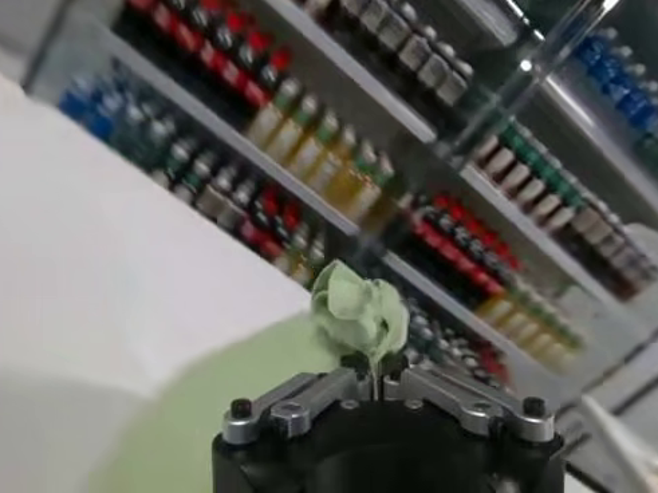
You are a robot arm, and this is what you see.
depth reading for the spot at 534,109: 1.51 meters.
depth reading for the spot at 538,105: 1.50 meters.
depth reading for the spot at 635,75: 1.27 meters.
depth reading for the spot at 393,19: 1.18 meters.
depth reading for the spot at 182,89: 1.19 meters.
